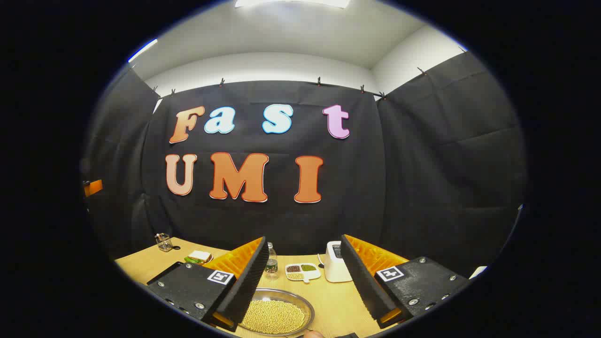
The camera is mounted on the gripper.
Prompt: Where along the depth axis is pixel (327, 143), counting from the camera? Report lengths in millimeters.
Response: About 931 mm from the camera.

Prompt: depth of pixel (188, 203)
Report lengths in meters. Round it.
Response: Around 0.74 m.

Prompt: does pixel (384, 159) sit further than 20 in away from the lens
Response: yep

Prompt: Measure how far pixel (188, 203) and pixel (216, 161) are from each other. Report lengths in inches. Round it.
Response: Roughly 14 in.

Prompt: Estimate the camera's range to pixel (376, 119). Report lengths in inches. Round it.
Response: Depth: 40 in.

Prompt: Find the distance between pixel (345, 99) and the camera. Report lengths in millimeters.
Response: It's 1016 mm away.

